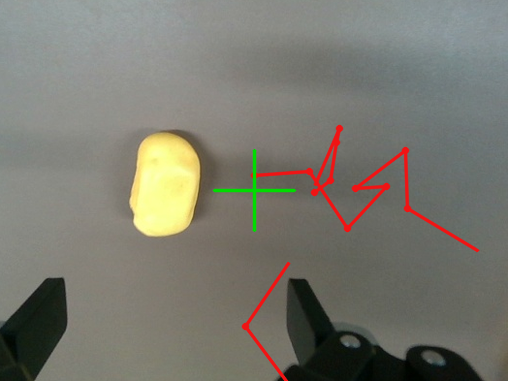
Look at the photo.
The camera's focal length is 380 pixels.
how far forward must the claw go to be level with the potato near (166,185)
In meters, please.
The axial distance from the jaws to the potato near (166,185) is 0.136 m.
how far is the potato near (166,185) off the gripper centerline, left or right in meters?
Centering the tool tip on the potato near (166,185) calls for a sideways translation of 0.017 m to the left.
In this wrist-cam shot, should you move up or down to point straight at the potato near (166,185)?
To point right at the potato near (166,185), the image-frame shift for the gripper is up.
